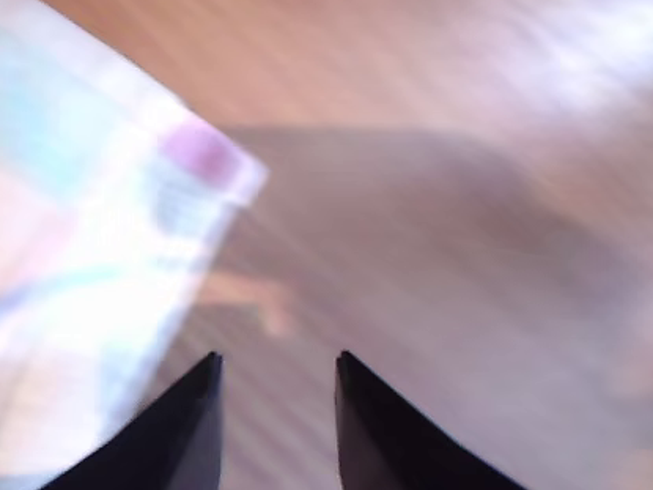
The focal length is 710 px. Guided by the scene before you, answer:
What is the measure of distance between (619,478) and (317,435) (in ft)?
0.295

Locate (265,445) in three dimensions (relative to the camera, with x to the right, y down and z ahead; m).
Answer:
(-0.015, 0.048, 0.172)

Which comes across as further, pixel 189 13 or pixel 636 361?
pixel 636 361

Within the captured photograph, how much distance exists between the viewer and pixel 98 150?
16.1 cm

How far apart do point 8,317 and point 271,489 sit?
0.074 m

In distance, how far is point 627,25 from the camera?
0.216m

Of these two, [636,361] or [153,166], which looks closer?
[153,166]

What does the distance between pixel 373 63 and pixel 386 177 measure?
0.098 ft

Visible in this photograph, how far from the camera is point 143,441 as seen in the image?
0.095 m

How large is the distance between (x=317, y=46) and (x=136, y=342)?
0.283 feet

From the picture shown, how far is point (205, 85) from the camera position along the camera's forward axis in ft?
0.559

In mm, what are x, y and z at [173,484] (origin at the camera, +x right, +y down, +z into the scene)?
(-19, 30, 90)

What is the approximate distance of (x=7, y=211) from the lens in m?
0.153

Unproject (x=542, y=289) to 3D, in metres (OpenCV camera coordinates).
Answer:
(0.059, 0.012, 0.202)

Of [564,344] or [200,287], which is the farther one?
[564,344]

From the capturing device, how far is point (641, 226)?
214 mm

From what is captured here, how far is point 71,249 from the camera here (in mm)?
158

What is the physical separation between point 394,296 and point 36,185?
0.092m

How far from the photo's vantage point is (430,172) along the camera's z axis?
0.191 metres

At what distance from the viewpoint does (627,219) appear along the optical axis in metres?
0.213

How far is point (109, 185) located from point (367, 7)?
8.2cm
